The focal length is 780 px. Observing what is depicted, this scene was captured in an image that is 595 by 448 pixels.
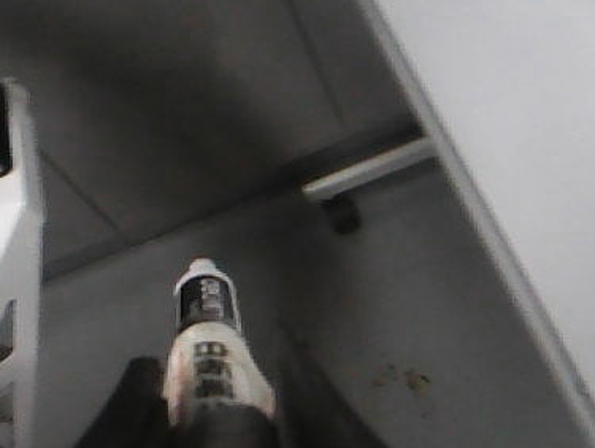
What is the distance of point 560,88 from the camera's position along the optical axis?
1.323 ft

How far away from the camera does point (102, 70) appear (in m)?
1.019

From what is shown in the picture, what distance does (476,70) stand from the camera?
0.470 metres

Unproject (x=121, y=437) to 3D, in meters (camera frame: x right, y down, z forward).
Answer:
(-0.019, 0.024, 0.086)

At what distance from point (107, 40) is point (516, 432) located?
0.725 metres

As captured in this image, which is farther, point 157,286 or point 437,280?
point 157,286

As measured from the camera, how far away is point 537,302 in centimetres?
42.9

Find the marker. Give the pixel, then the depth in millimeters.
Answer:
(208, 305), 132 millimeters

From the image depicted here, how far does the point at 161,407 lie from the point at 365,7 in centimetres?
54.1

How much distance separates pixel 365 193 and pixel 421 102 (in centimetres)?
78.0

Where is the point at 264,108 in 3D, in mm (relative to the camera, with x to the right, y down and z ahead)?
(-49, -171, 1158)

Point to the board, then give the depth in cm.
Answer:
(565, 77), 39.9 cm

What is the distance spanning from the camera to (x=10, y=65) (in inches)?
38.43

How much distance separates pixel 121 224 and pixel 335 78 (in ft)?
1.496

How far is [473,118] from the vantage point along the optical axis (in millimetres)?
478

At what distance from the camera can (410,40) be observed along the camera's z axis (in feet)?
1.788

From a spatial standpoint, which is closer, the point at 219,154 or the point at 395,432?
the point at 395,432

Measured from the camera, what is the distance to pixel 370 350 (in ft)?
3.820

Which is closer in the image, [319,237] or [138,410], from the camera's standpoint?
[138,410]
